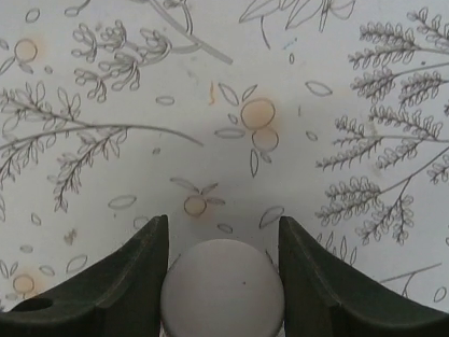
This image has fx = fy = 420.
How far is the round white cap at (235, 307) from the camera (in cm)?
12.0
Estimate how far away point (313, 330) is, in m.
0.090
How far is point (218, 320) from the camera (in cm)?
11.7
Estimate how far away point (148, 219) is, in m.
0.165
